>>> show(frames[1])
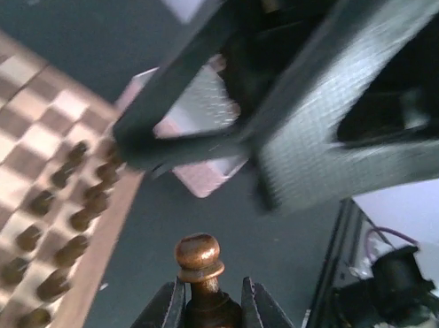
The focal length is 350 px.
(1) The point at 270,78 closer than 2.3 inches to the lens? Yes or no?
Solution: No
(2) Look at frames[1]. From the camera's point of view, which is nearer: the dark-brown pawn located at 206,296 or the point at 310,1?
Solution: The dark-brown pawn located at 206,296
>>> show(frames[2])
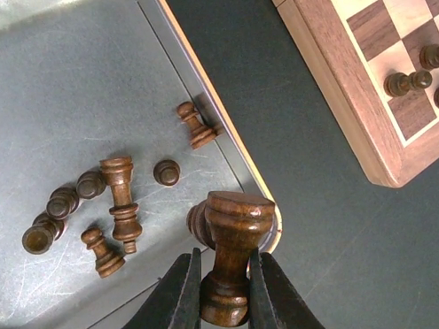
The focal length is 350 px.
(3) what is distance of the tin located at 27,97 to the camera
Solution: Approx. 7.4 inches
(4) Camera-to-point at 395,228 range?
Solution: Approx. 10.2 inches
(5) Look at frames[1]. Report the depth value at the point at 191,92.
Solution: Approx. 23.0 inches
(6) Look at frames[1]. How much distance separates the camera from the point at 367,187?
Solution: Approx. 2.8 inches
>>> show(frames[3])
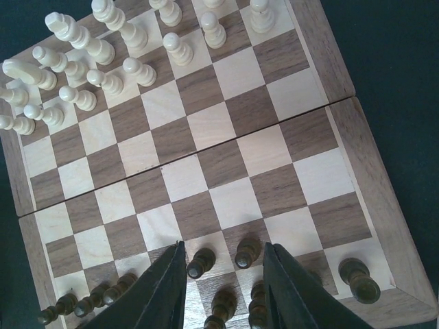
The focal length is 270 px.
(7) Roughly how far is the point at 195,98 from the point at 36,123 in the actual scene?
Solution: Approx. 5.8 inches
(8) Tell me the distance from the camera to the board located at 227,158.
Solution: Approx. 7.5 inches
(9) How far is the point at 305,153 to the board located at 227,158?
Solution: Approx. 2.1 inches
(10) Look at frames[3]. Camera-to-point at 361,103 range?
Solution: Approx. 7.6 inches
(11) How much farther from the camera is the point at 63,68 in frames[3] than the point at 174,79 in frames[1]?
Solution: 3.5 inches
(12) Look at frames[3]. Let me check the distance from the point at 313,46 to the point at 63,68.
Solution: Approx. 7.1 inches
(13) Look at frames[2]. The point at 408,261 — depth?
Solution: Approx. 10.4 inches
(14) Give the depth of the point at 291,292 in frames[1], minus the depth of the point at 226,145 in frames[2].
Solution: 10.5 inches
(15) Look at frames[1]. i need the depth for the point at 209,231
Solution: Approx. 17.0 inches
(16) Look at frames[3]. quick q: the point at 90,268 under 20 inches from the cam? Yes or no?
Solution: Yes
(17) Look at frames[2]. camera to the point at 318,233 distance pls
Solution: Approx. 9.6 inches
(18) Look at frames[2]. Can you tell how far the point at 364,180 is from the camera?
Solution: Approx. 9.8 inches
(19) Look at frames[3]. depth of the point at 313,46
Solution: Approx. 7.0 inches
